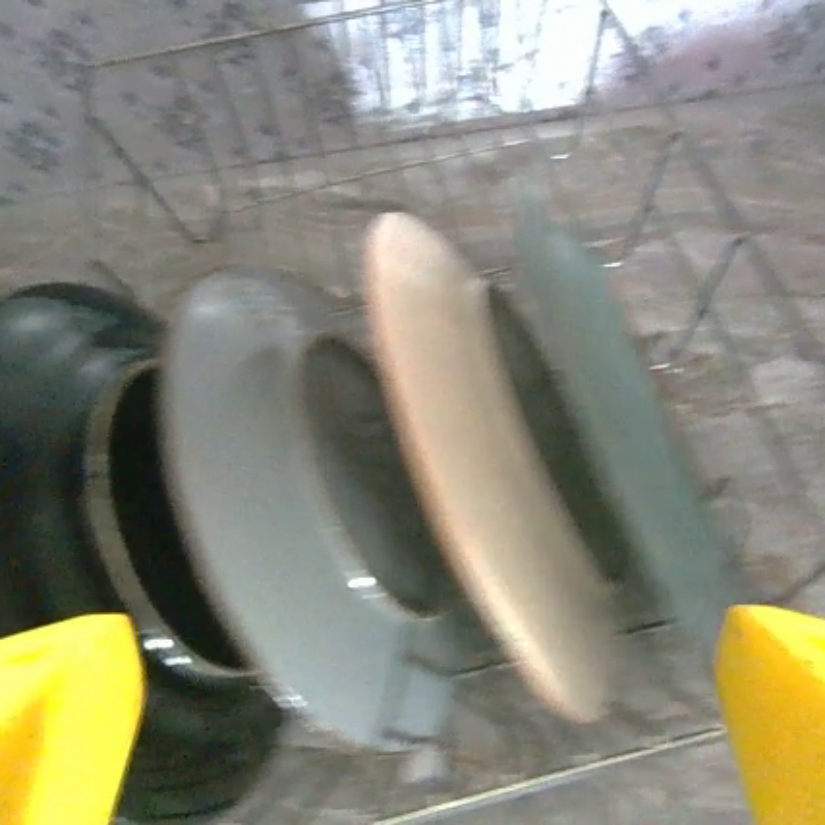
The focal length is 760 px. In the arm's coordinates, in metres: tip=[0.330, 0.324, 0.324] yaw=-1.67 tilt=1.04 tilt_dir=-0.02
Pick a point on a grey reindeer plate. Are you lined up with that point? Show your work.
Grey reindeer plate: pixel (313, 553)
Spot straight below the gripper: (522, 803)
Error right in the image ≈ -0.059 m
Error up in the image ≈ 0.066 m
Image right, in the arm's axes = (cos(yaw), sin(yaw)) = (cos(-1.67), sin(-1.67)) = (-0.099, -0.995)
Image up, in the arm's axes = (-sin(yaw), cos(yaw)) = (0.995, -0.099)
Move = error right * image right + error up * image up = -0.059 * (-0.099, -0.995) + 0.066 * (0.995, -0.099) = (0.072, 0.052) m
Goal = tip + move = (0.330, 0.324) + (0.072, 0.052) = (0.402, 0.376) m
Distance to move = sqrt(0.072^2 + 0.052^2) = 0.089 m
Lined up (within 0.02 m)? 0.089 >= 0.02, so no
